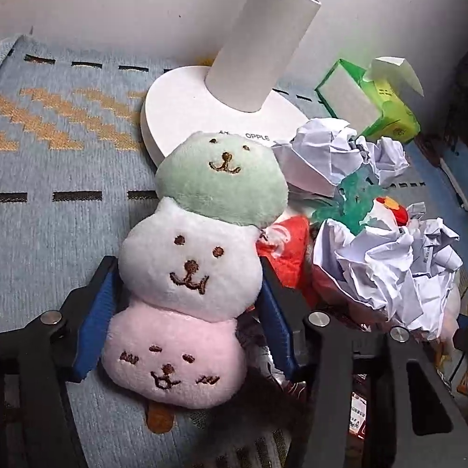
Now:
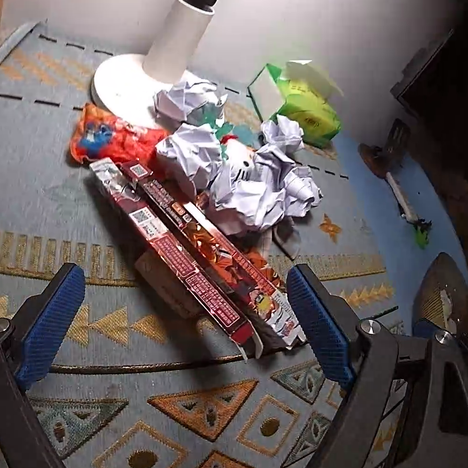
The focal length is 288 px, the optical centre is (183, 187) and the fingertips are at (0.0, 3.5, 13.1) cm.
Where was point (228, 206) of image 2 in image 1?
[414, 328]
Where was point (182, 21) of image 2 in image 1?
[281, 16]
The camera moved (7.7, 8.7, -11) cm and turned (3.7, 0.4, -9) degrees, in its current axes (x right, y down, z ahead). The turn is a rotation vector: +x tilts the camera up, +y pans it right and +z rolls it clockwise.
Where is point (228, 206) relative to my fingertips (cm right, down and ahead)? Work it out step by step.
Match in image 1: (414, 328)
Lens distortion: too large to triangulate
Estimated depth ≈ 20.9 cm
Right of the camera = (x - centre x) · depth / focal length = (228 - 183) · 20.9 / 288 = 3.3 cm
Down from the camera = (y - centre y) · depth / focal length = (206 - 187) · 20.9 / 288 = 1.4 cm
From the fingertips = (right, down, depth) - fingertips = (3.3, 1.4, 20.9) - (0.0, 3.5, 13.1) = (3.3, -2.1, 7.8) cm
Would the fingertips close on that exact spot? no
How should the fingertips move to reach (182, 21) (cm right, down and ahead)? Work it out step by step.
Match in image 1: (281, 16)
Lens distortion: too large to triangulate
Estimated depth ≈ 26.4 cm
Right of the camera ≈ -0.1 cm
Down from the camera ≈ -17.2 cm
From the fingertips = (right, down, depth) - fingertips = (-0.1, -17.2, 26.4) - (0.0, 3.5, 13.1) = (-0.1, -20.7, 13.3) cm
Would the fingertips close on that exact spot? no
